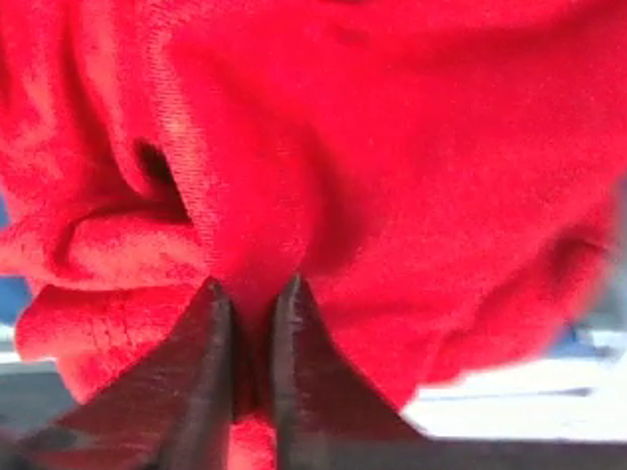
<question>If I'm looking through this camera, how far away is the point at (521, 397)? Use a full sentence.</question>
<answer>The z-distance from the camera to the point at (521, 397) is 13 in.</answer>
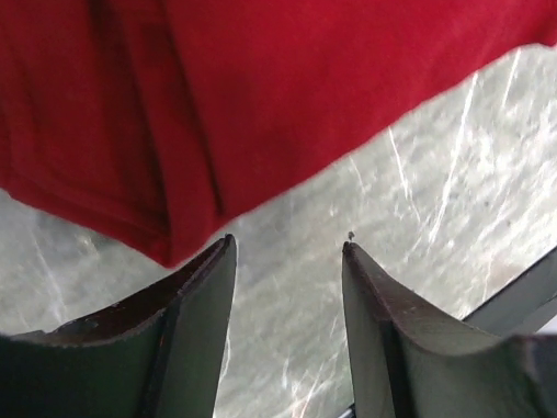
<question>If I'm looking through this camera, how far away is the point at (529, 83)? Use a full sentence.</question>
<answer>The z-distance from the camera to the point at (529, 83) is 9 in.</answer>
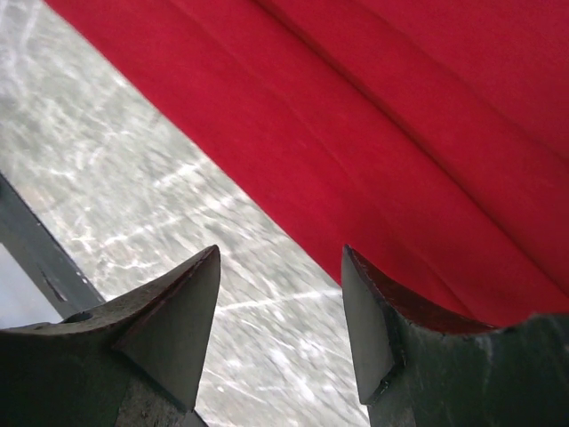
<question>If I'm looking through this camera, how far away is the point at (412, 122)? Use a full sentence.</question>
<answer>The z-distance from the camera to the point at (412, 122) is 6 in.</answer>
